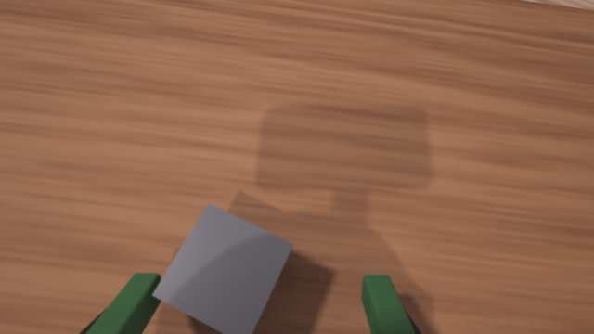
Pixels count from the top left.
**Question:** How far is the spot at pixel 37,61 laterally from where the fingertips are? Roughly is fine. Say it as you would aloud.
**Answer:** Left five inches

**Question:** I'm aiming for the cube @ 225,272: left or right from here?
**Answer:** Left

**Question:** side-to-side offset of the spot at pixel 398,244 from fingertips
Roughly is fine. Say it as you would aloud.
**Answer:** Right two inches

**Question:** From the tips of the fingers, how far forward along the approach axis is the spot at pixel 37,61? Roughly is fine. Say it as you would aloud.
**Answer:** Three inches

